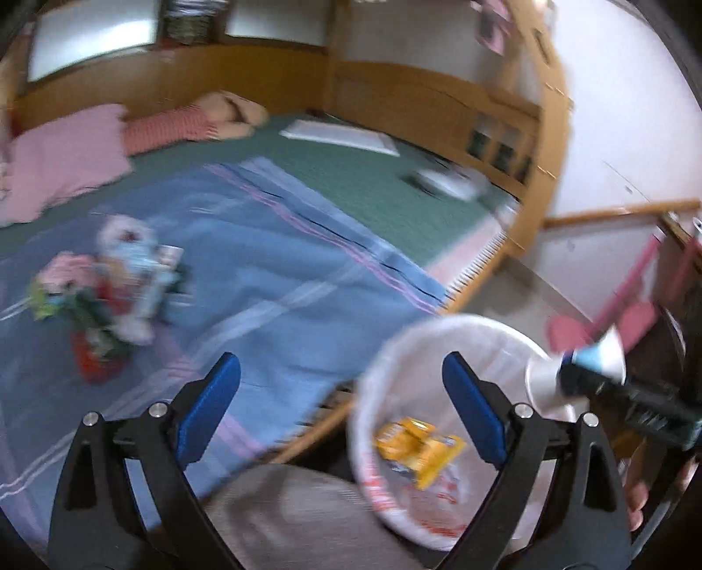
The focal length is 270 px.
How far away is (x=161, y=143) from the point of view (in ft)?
2.605

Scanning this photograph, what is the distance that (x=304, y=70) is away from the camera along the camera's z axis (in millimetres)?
1335

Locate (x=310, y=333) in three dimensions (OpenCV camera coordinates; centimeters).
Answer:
(-3.7, 6.5, 33.3)

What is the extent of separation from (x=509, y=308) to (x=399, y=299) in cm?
91.2

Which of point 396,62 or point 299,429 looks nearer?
point 299,429

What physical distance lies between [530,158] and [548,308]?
75.3 centimetres

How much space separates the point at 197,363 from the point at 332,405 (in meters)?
0.162

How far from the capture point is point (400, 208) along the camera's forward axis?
0.657 metres

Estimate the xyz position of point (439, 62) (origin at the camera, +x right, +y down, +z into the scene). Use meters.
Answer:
(0.530, -1.168, 1.002)

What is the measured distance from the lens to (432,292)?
43.5 centimetres

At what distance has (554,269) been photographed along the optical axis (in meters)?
1.053

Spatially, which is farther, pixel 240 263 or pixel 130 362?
pixel 240 263

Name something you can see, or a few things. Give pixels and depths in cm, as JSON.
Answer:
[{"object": "blue striped sheet", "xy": [272, 272], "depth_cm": 40.1}, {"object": "yellow wrapper", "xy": [417, 447], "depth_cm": 33.3}]

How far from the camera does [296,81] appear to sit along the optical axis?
53.53 inches

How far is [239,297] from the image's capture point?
1.163 feet

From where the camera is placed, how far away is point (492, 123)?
937 mm

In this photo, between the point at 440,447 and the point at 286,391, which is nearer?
the point at 286,391

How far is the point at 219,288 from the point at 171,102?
4.240 feet
